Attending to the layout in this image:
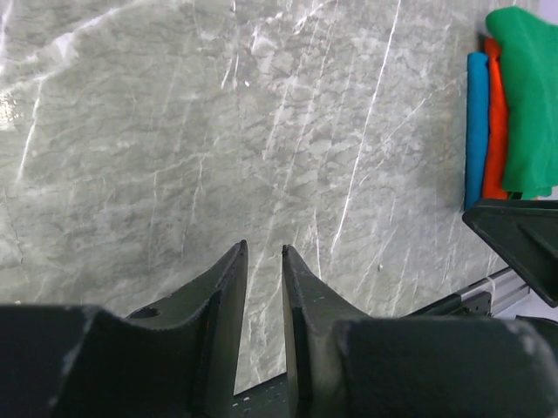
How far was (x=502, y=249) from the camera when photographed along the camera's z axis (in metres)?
0.239

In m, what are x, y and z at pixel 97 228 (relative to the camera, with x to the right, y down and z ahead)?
(-0.113, 0.011, 0.213)

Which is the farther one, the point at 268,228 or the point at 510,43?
the point at 510,43

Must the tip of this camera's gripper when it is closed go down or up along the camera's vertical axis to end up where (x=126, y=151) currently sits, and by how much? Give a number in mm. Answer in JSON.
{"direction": "up", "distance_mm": 56}

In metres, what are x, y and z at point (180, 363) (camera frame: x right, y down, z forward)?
(-0.017, 0.027, 0.060)

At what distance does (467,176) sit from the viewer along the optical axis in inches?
18.67

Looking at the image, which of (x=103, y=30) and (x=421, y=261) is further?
(x=421, y=261)

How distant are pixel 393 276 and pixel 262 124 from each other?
0.243 m

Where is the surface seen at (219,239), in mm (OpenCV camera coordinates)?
(-45, 22, 264)

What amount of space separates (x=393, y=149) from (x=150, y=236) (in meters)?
0.274

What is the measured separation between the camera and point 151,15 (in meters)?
0.219

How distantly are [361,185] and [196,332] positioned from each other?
0.997ft

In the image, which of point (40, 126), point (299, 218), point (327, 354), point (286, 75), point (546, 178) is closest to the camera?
point (327, 354)

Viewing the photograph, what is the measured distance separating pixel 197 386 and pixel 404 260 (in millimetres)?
377

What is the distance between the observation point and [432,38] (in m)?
0.403

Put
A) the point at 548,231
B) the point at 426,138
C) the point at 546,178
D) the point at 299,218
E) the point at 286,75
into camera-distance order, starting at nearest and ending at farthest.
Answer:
the point at 548,231 < the point at 286,75 < the point at 299,218 < the point at 426,138 < the point at 546,178

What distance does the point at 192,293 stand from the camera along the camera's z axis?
0.090 meters

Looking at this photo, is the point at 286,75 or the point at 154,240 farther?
the point at 286,75

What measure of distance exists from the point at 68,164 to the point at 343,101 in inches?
9.41

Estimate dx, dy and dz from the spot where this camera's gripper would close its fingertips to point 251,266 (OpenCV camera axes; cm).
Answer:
(-1.6, 2.8, 13.4)

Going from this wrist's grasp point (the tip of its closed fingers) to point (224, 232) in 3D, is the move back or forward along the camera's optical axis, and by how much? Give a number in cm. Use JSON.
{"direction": "forward", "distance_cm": 11.6}

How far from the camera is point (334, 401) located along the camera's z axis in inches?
1.89

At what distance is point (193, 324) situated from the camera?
69 mm

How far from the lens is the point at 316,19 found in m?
0.299

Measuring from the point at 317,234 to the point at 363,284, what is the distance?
9.2 centimetres

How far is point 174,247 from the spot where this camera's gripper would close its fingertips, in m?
0.116

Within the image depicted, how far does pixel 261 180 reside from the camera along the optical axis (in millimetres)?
281
